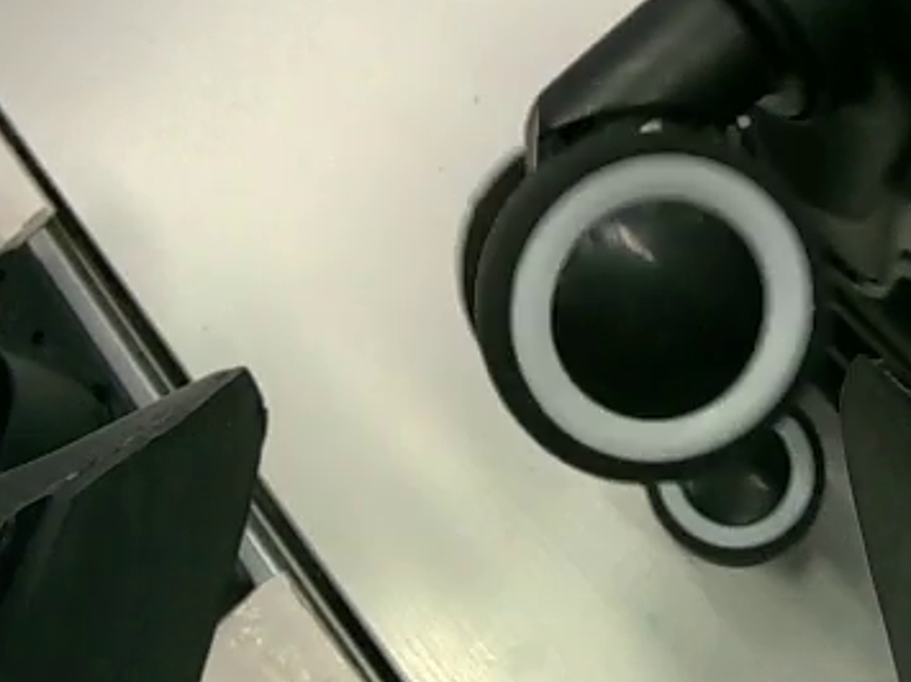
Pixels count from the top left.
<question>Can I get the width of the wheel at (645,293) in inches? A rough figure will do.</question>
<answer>2 inches.</answer>
